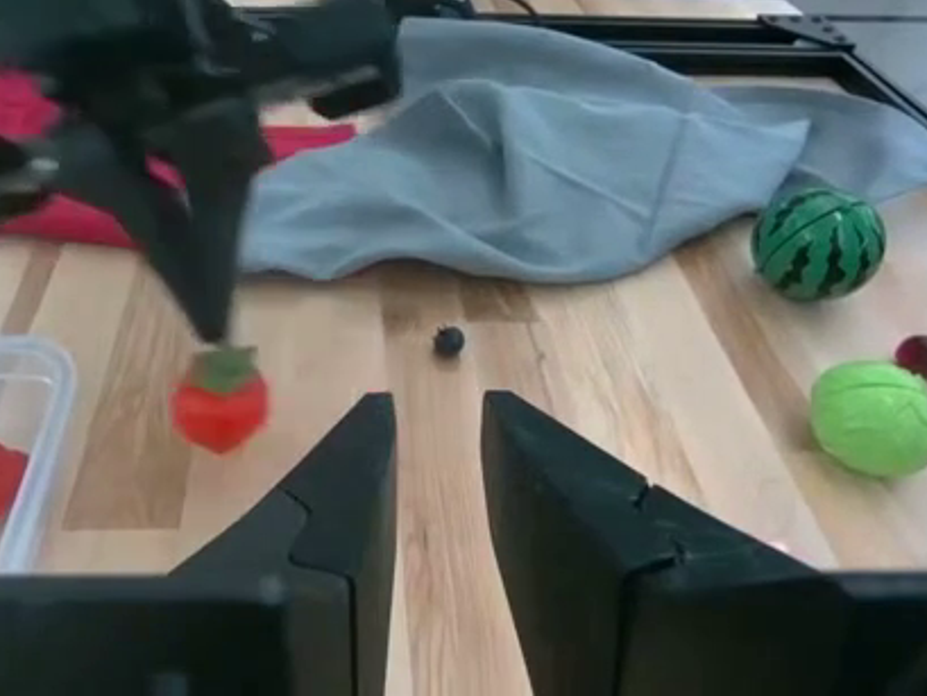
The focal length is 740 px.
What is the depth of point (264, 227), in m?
0.416
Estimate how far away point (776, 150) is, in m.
0.480
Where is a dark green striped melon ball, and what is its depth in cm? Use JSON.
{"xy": [817, 243], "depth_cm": 37.1}
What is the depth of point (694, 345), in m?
0.378
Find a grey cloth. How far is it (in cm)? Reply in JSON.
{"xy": [556, 159], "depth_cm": 45.2}
